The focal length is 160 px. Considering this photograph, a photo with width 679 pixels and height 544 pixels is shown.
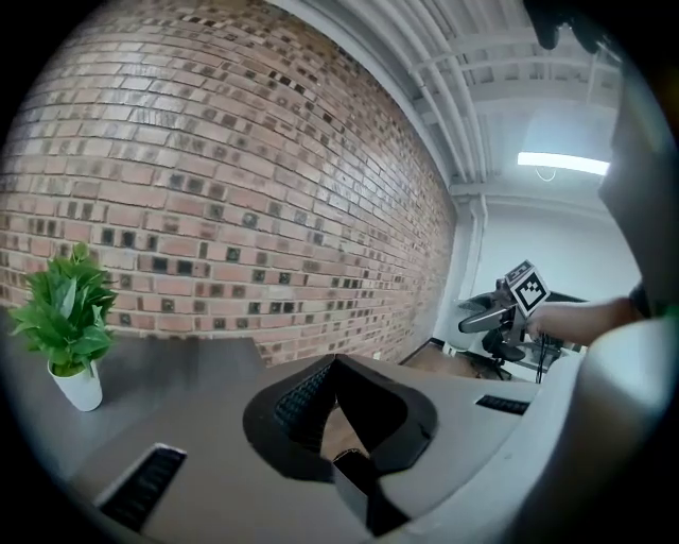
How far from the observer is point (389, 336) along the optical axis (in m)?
1.304

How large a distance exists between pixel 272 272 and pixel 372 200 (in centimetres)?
65.0

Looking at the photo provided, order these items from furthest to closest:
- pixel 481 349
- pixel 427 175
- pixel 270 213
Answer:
pixel 481 349, pixel 427 175, pixel 270 213

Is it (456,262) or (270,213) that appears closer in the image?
(270,213)

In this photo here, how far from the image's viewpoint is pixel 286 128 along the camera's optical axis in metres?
0.463

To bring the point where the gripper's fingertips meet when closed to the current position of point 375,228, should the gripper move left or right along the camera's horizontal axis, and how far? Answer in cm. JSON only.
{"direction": "right", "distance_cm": 19.9}

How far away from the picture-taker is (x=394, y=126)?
0.858 m

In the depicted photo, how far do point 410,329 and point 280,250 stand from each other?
1.640 meters

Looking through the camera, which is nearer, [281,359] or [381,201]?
[281,359]

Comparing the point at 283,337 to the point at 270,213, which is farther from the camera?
the point at 283,337

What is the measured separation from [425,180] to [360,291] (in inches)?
49.35

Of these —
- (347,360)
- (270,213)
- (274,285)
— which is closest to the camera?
(347,360)

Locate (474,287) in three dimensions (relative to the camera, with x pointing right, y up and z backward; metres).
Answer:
(2.108, -0.257, -2.048)

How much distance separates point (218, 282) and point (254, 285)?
0.121m

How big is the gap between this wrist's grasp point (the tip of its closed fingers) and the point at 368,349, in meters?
1.150

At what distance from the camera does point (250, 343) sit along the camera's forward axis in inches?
19.47

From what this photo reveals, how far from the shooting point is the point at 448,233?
6.771 ft

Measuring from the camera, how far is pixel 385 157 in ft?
2.786

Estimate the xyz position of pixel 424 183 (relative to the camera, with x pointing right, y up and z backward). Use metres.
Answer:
(0.795, 0.812, -1.273)

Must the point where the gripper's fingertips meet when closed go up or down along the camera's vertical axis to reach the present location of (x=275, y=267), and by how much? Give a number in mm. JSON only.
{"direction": "up", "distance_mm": 67}

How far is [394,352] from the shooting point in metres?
1.463

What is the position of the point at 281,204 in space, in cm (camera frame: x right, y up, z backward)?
(-20.3, 23.6, -52.8)

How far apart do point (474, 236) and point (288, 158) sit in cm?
275.5

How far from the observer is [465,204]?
2100mm

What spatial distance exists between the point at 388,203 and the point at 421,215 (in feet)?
1.846

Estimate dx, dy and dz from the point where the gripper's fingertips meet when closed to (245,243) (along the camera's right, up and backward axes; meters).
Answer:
(-0.312, 0.141, -0.365)

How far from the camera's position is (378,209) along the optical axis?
34.75 inches
